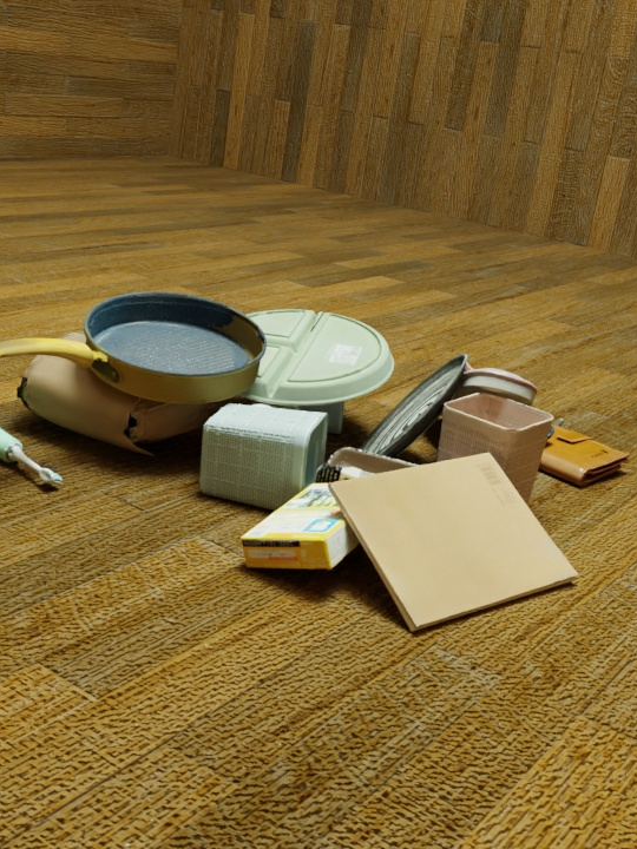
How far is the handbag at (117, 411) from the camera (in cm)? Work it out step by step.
Endpoints: (22, 375), (199, 428)
Physical size ≈ 20.5 cm
Apparent size = √((199 - 22)² + (428 - 375)²) = 185 px
Focal length ≈ 1080 px
Depth = focal length · physical size / apparent size = 1080 · 20.5 / 185 = 119.7 cm
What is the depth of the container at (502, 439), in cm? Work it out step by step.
Endpoints: (440, 425), (541, 457)
Physical size ≈ 11.1 cm
Apparent size = √((541 - 440)² + (457 - 425)²) = 106 px
Depth = focal length · physical size / apparent size = 1080 · 11.1 / 106 = 113.1 cm
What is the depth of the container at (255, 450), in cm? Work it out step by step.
Endpoints: (200, 455), (326, 455)
Physical size ≈ 12.8 cm
Apparent size = 326 - 200 = 126 px
Depth = focal length · physical size / apparent size = 1080 · 12.8 / 126 = 109.7 cm
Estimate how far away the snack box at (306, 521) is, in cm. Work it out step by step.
Endpoints: (240, 541), (358, 541)
Physical size ≈ 10.6 cm
Apparent size = 358 - 240 = 118 px
Depth = focal length · physical size / apparent size = 1080 · 10.6 / 118 = 97.0 cm
